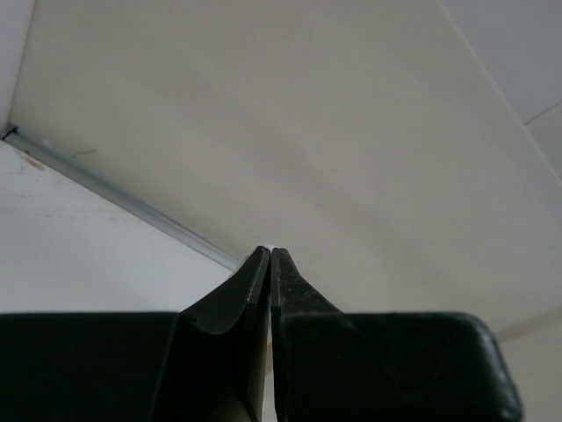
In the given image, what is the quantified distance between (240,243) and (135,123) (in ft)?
1.017

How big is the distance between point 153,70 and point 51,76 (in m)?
0.158

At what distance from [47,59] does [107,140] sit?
0.136 meters

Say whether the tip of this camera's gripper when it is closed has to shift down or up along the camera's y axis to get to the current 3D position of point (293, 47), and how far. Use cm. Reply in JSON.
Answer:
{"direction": "up", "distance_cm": 23.6}

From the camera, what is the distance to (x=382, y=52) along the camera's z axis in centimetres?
44.2

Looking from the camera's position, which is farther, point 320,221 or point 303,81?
point 320,221

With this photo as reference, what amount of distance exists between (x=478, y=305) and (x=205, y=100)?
758 millimetres

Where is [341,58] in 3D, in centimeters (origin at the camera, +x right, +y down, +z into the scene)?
(7.6, -20.8, 45.1)

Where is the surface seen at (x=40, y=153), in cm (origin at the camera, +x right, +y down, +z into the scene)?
(-40.9, -10.5, 57.3)

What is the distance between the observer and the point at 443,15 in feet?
1.358

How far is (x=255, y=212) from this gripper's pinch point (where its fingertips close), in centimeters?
51.1

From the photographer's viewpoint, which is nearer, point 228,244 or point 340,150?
point 340,150

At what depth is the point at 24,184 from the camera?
0.525m

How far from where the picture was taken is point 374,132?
1.710 ft

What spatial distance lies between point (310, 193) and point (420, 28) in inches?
11.74

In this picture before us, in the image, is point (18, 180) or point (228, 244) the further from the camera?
point (228, 244)

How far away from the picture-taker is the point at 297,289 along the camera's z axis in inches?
3.73

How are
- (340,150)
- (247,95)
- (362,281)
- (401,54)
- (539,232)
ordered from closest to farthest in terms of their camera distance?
(401,54)
(247,95)
(340,150)
(539,232)
(362,281)

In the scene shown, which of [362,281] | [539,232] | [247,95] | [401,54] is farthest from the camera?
[362,281]

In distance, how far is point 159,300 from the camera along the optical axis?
22.62 inches

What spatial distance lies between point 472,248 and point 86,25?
74.5 centimetres

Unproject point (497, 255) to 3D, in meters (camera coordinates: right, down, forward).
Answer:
(0.431, 0.079, 0.686)

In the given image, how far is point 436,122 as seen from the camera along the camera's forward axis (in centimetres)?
50.4

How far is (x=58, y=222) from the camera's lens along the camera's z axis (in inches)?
20.84

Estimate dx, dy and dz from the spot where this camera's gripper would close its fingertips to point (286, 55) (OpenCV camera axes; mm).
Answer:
(10, -228, 304)

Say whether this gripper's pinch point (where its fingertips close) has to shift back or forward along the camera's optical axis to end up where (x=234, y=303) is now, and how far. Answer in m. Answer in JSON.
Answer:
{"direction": "back", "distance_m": 0.065}

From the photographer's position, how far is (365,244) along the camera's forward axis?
695 millimetres
